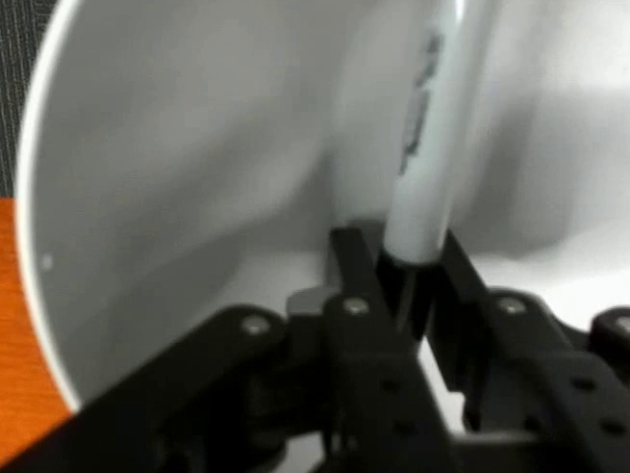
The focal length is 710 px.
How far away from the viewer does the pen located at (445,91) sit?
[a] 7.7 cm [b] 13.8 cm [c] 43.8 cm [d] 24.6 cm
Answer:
[b]
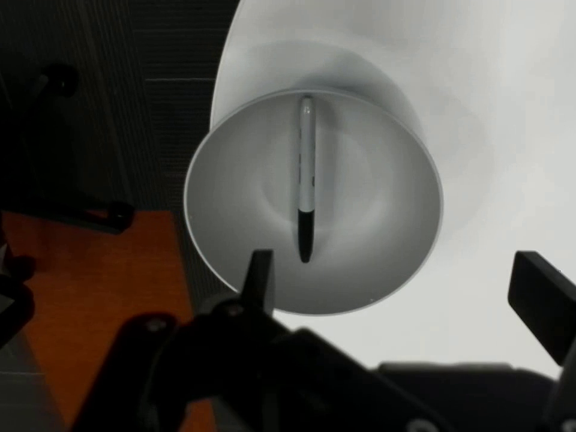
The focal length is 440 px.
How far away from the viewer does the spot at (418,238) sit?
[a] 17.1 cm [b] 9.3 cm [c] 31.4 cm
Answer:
[c]
